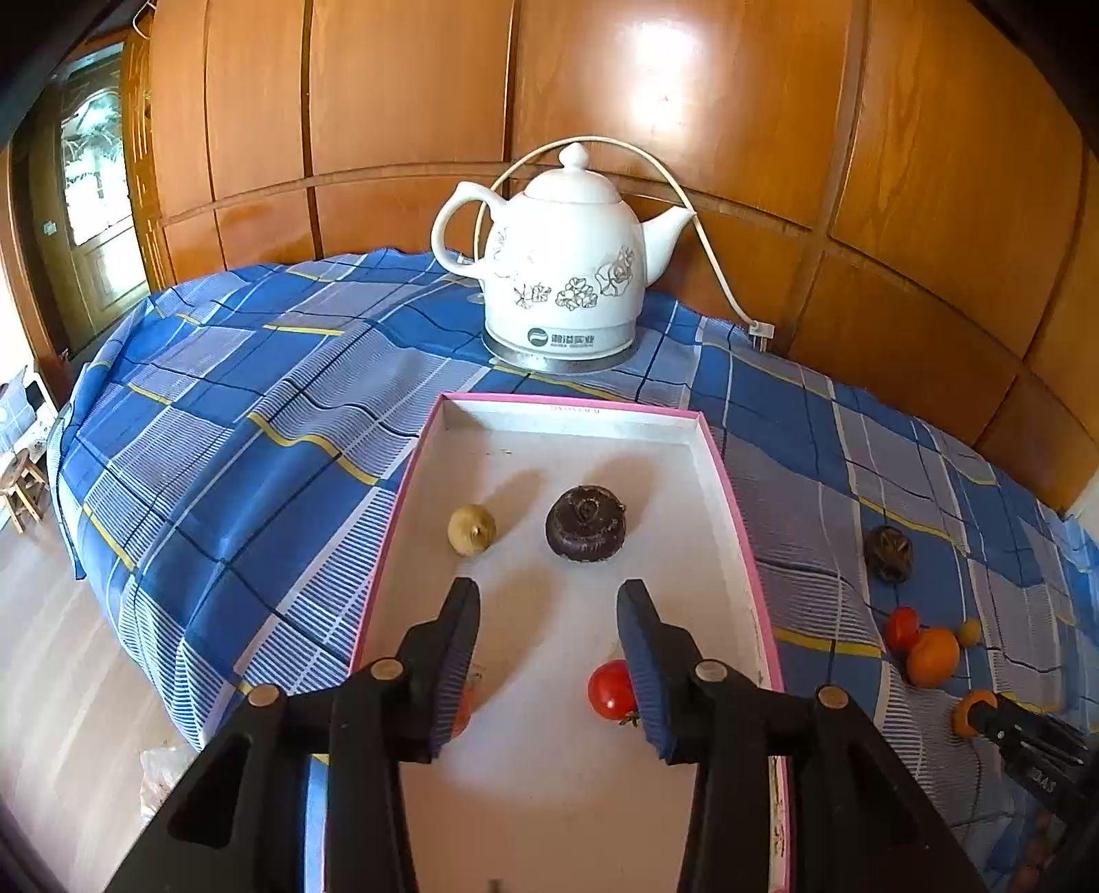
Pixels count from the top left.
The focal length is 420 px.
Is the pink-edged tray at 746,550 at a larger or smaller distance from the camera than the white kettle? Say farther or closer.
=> closer
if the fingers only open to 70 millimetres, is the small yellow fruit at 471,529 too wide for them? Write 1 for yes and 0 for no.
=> 0
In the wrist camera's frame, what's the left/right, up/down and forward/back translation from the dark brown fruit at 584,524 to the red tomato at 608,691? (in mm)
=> right by 6, down by 66, back by 60
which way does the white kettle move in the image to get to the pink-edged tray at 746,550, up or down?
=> down
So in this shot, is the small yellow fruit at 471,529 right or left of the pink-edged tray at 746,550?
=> left
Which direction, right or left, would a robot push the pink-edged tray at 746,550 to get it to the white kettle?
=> left
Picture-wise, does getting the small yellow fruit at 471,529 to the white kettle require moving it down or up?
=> up
